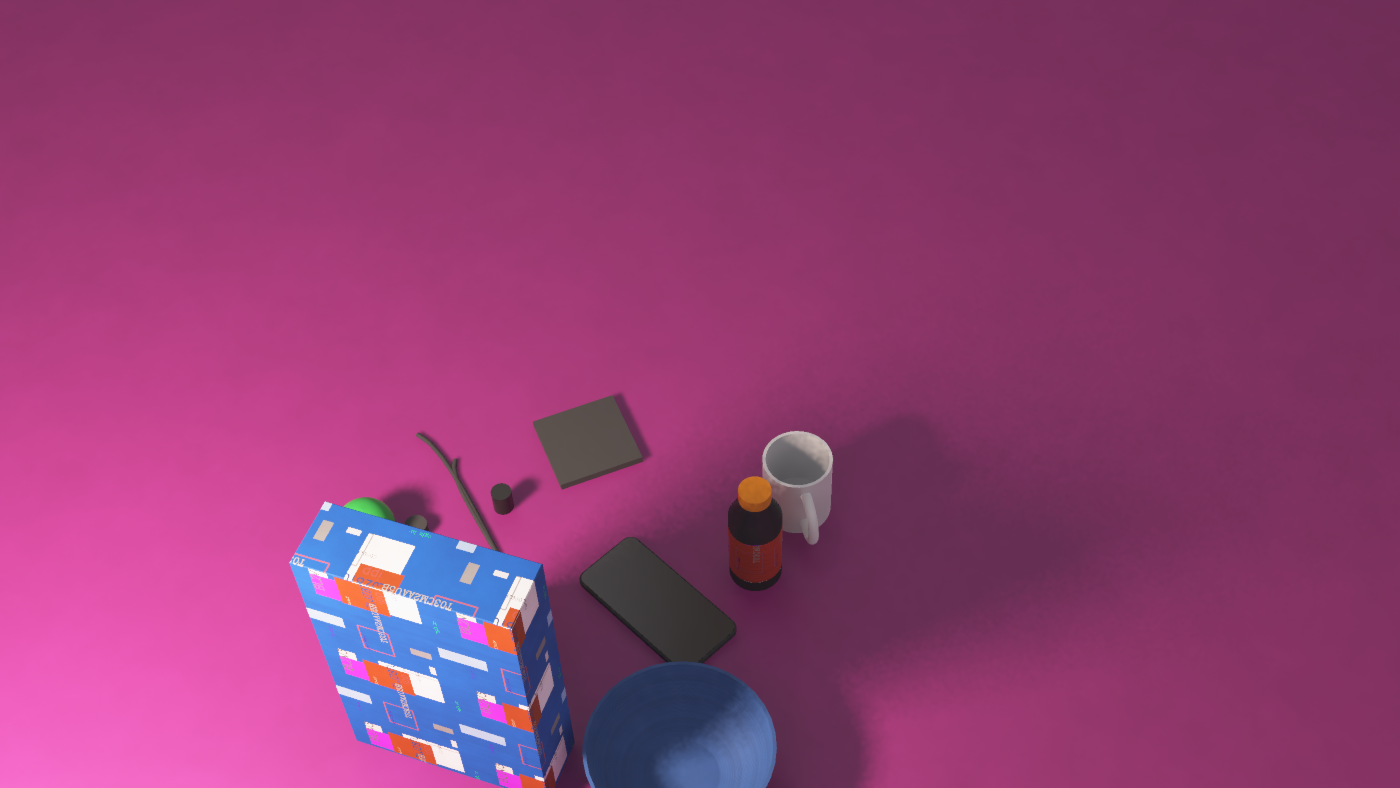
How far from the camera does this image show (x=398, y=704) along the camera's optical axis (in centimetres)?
151.6

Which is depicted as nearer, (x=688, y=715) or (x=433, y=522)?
(x=688, y=715)

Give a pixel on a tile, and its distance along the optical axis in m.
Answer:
(587,442), 1.799 m

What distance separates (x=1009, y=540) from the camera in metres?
1.721

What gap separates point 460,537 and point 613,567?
15.6 centimetres

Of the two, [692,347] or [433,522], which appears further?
[692,347]

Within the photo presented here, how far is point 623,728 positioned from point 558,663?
0.435ft

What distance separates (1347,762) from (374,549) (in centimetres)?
85.8

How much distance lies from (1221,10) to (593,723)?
1225 mm

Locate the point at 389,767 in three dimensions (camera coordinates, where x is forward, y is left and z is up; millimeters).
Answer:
(1591, 275, -330)

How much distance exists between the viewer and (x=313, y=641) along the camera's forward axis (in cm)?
167.4

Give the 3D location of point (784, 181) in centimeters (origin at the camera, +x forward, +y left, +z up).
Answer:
(203.1, -9.5, 24.0)

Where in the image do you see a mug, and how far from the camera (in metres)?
(800,468), 1.757 metres

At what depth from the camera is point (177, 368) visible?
1.886 meters

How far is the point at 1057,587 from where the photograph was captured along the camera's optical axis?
168.6 cm

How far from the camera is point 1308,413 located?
1.804 metres

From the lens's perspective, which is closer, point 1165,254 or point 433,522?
point 433,522

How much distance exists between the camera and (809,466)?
1750mm

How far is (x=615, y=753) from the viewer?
1.574 metres
